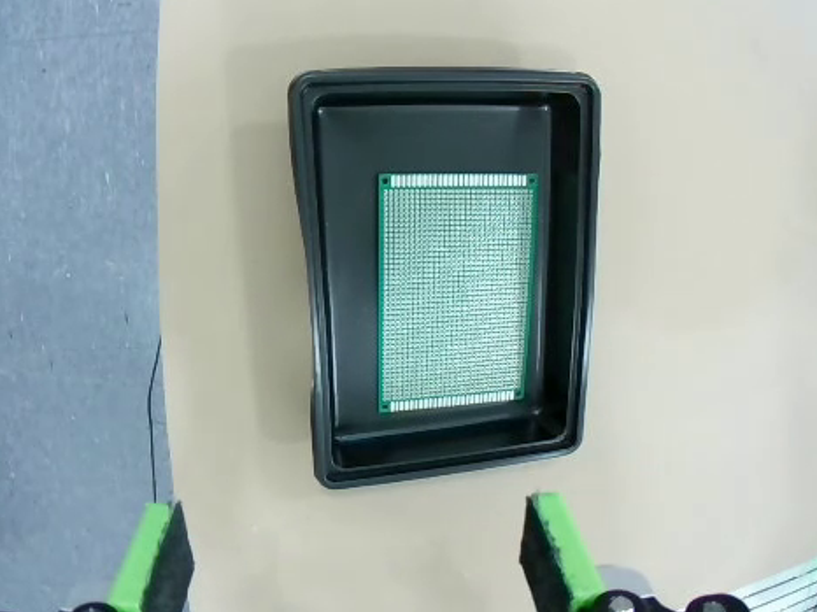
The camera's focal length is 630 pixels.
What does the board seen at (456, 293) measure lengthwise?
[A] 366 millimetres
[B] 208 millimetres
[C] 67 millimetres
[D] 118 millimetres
[D]
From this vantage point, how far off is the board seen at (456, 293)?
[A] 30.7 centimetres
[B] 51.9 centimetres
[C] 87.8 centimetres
[A]
